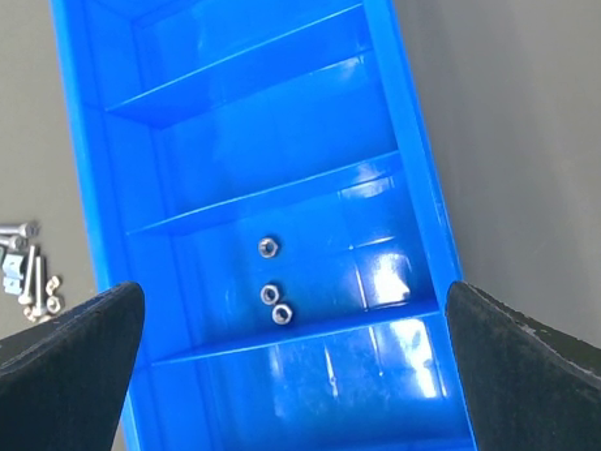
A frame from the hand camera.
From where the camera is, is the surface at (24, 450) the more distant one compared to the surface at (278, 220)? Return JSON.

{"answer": false}

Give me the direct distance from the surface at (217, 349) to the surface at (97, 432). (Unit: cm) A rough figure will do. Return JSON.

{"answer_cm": 19}

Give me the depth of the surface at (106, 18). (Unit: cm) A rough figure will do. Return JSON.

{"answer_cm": 35}

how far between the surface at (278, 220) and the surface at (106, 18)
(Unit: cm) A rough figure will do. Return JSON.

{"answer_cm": 18}

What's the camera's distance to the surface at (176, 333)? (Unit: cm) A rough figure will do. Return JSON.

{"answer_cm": 34}

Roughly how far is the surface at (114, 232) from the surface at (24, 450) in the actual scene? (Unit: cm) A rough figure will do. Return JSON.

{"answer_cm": 23}

